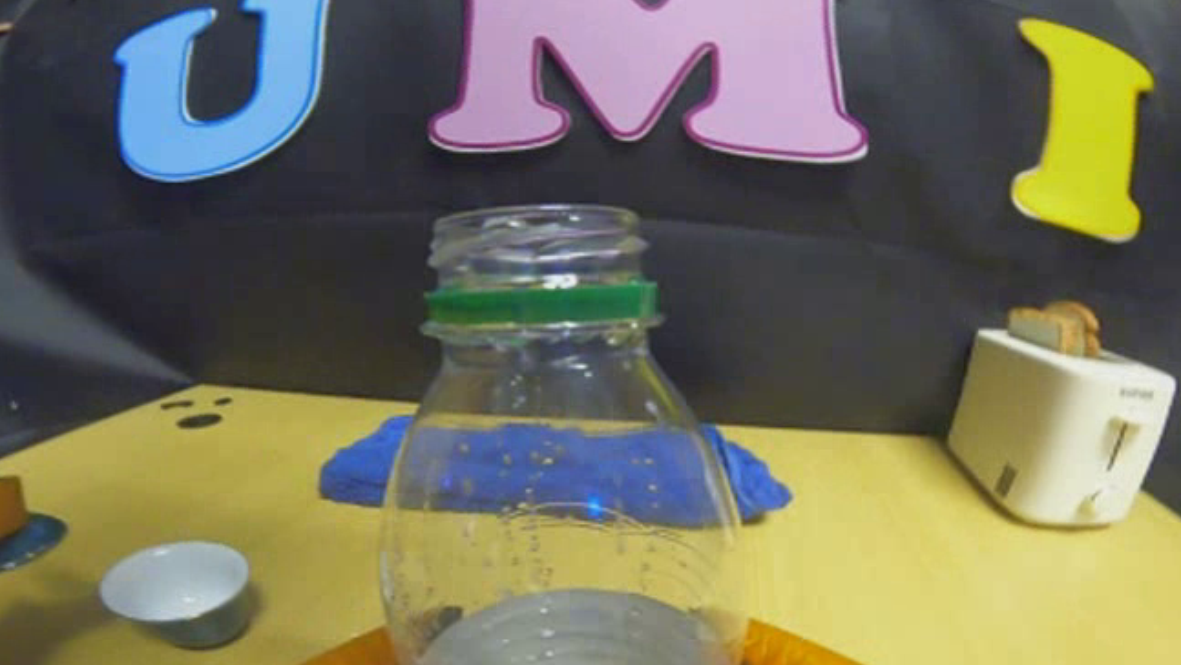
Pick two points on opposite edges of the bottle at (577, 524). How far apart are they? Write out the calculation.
Real size: about 6.0 cm
Opposite edges: (380, 539), (736, 512)
Size in pixels = sqrt((736 - 380)^2 + (539 - 512)^2) = 357 px
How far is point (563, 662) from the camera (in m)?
0.09
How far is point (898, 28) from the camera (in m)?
0.35
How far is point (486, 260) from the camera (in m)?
0.08
